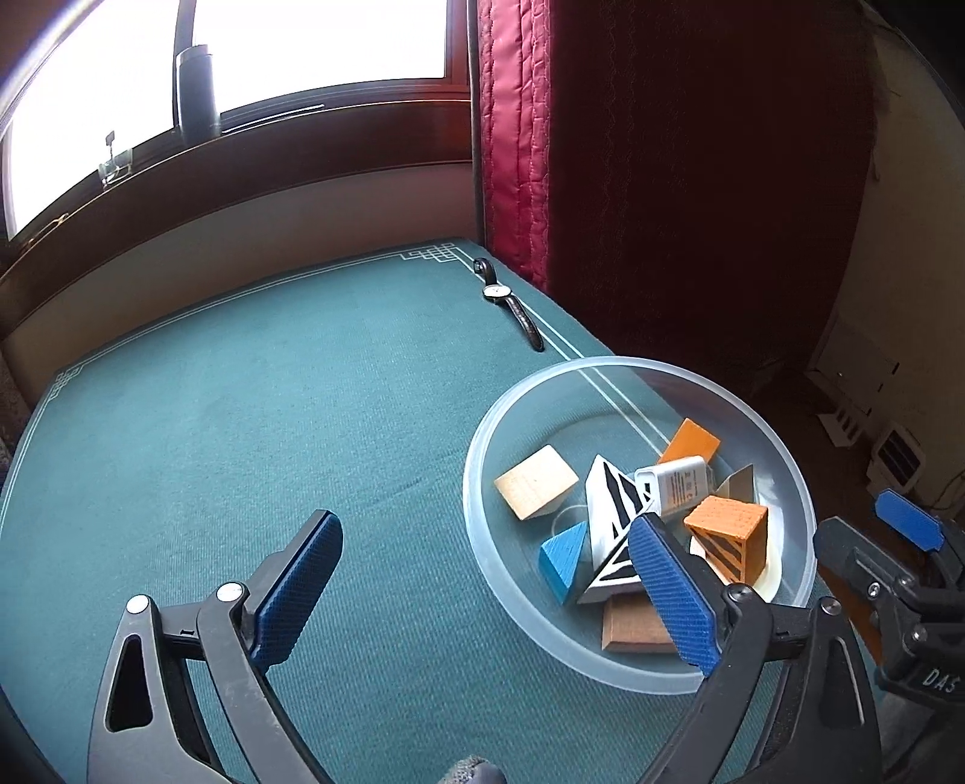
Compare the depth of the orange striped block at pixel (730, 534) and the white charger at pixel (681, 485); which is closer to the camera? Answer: The orange striped block
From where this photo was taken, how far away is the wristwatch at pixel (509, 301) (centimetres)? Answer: 36.0 centimetres
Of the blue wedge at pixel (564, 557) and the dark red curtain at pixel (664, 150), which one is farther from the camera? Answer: The dark red curtain
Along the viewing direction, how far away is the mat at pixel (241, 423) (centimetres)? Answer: 25.3 centimetres
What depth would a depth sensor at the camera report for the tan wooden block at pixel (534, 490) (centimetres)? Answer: 20.1 centimetres
